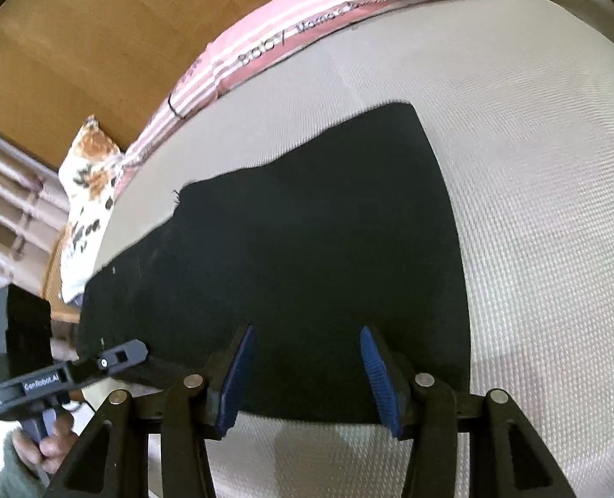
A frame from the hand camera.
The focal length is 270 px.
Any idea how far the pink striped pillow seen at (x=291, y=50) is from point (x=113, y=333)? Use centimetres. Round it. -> 50
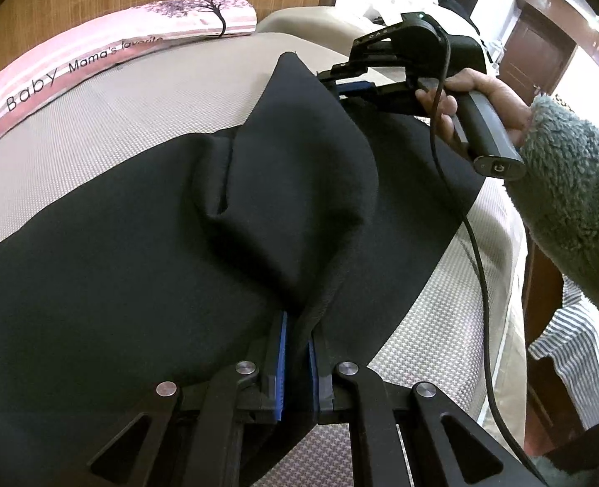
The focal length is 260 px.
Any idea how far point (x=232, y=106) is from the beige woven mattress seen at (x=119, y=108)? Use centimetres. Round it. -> 13
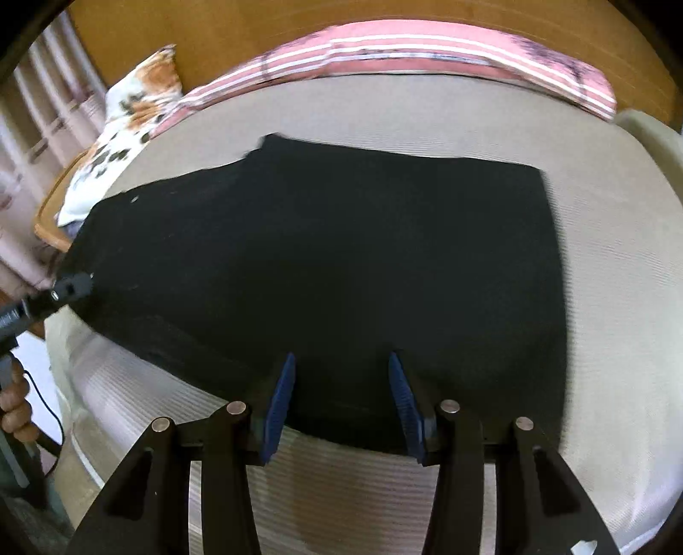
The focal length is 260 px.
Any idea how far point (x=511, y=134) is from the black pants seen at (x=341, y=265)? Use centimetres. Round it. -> 24
